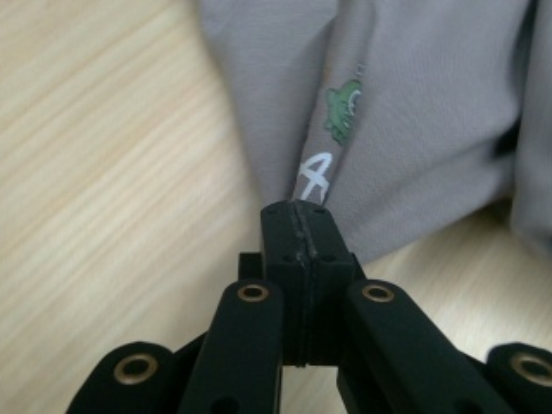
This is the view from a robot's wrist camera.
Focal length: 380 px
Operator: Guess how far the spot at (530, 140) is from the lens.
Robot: approximately 114 mm
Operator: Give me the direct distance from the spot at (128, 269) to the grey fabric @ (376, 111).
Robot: approximately 102 mm
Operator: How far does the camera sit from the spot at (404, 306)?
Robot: approximately 69 mm
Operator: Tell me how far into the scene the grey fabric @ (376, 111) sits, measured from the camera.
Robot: approximately 122 mm
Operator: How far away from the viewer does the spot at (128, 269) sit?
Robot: approximately 134 mm
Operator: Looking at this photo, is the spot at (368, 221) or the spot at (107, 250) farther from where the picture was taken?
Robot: the spot at (107, 250)
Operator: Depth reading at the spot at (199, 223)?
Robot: approximately 140 mm
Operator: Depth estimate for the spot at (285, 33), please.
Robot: approximately 170 mm
